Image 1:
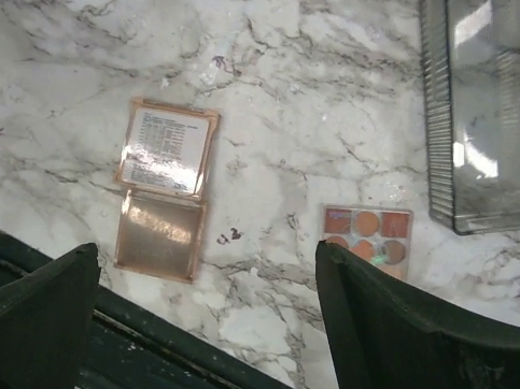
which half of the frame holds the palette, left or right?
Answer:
right
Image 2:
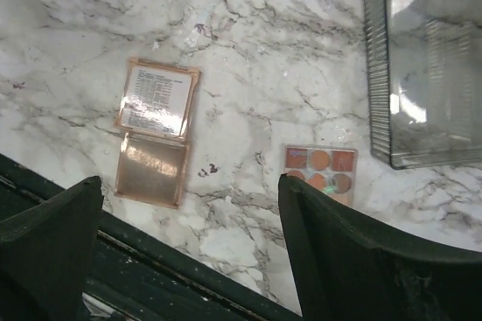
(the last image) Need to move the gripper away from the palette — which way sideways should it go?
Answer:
left
